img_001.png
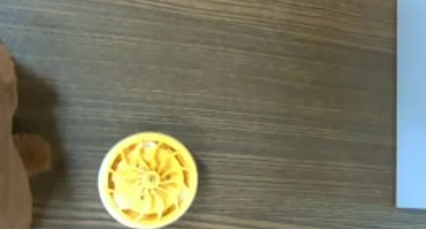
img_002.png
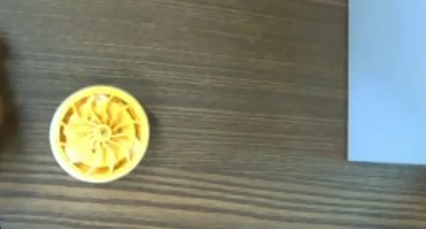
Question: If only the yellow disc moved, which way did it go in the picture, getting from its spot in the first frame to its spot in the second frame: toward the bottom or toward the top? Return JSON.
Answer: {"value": "toward the top"}

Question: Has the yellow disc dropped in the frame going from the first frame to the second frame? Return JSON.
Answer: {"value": "no"}

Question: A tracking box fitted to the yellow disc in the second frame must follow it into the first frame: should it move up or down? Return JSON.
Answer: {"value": "down"}

